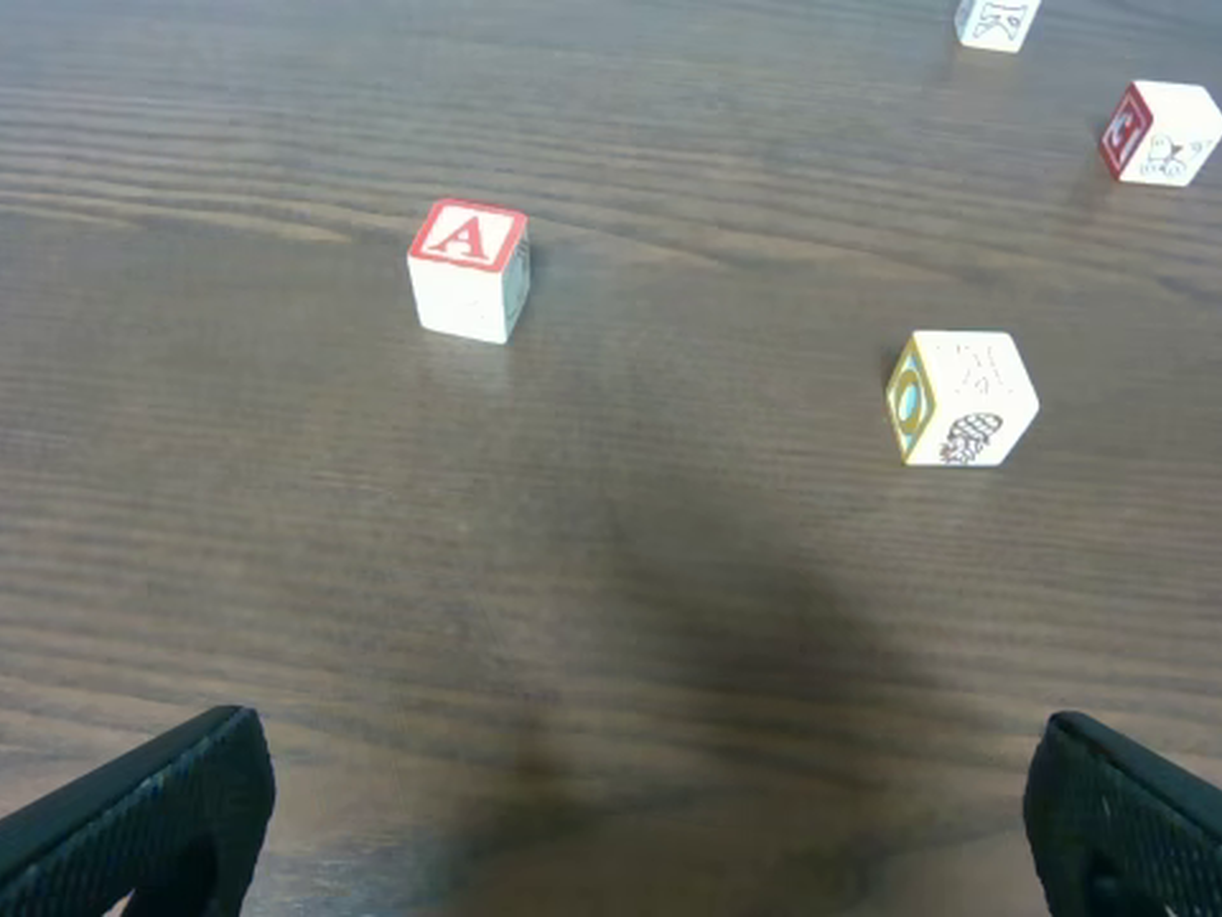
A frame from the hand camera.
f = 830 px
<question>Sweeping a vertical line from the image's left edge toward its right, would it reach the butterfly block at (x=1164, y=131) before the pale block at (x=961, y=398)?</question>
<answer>no</answer>
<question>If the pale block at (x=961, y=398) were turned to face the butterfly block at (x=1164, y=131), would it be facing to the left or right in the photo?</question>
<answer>right</answer>
